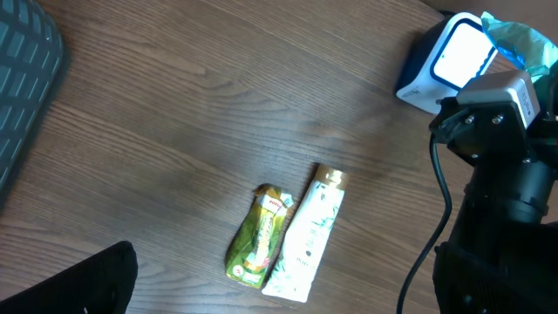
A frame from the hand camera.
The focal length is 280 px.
To center on the yellow-green packet, the arm must translate left.
The approach depth from the fingertips to the yellow-green packet is about 0.216 m.
